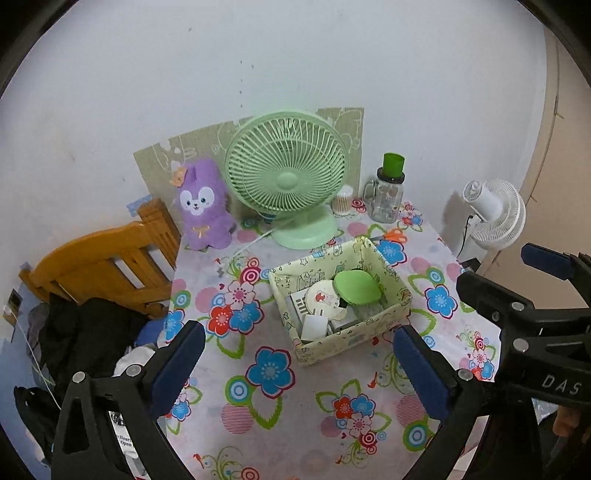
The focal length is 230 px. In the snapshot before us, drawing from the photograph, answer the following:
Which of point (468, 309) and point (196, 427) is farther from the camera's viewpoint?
point (468, 309)

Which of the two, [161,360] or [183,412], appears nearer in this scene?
[161,360]

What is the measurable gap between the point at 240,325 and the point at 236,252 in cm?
20.5

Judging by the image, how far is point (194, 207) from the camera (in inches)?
19.33

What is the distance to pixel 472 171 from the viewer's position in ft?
2.240

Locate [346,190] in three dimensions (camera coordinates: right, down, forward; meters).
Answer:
(0.129, -0.179, 0.578)

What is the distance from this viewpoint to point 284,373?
1.165 feet

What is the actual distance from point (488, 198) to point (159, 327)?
1290mm

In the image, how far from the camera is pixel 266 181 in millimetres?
360

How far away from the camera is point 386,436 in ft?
0.849

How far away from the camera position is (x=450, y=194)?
2.472 feet

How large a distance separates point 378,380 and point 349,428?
96 mm

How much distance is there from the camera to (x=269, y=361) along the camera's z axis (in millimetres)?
372

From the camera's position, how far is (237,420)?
298 mm

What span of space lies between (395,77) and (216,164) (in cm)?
52.6

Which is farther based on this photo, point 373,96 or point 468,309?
point 373,96

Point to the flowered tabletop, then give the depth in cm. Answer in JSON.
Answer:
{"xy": [281, 417], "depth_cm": 30.1}

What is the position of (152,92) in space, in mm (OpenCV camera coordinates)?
(-326, -372, 327)
